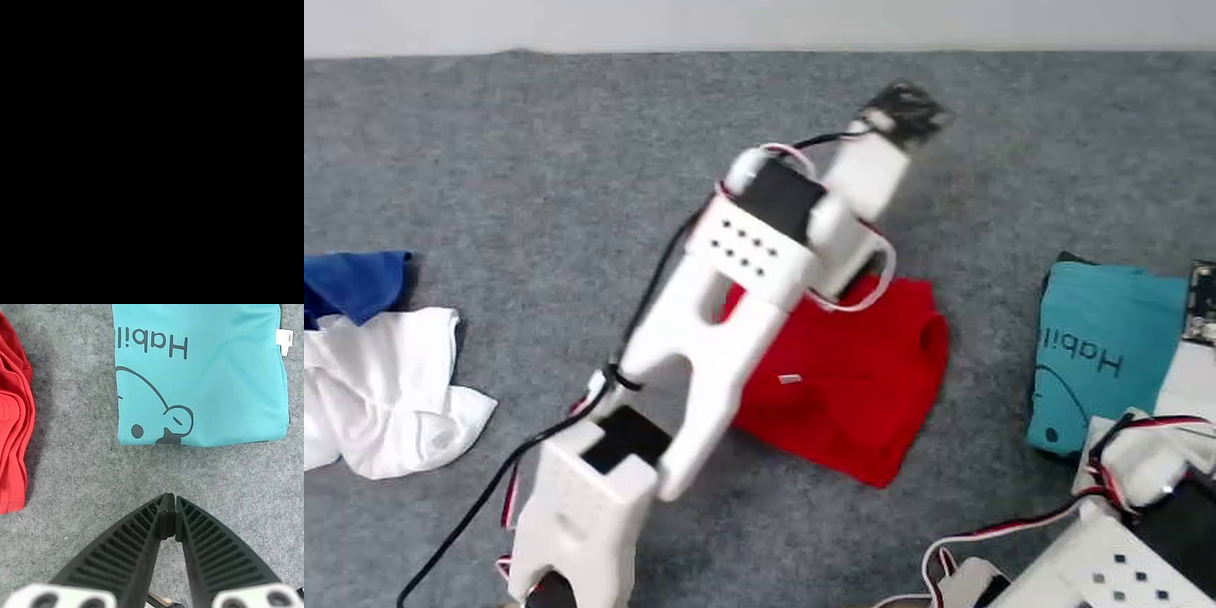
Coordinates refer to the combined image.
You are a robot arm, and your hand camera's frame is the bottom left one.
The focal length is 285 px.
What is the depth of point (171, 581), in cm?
27.2
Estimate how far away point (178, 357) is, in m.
0.25
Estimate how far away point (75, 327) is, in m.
0.26
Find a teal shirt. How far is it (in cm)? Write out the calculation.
Pixel: (197, 374)
Opposite edges: (115, 375), (286, 375)
Apparent size = 286 - 115 = 171 px
Physical size ≈ 14.2 cm
Depth = focal length × physical size / apparent size = 285 × 14.2 / 171 = 23.7 cm
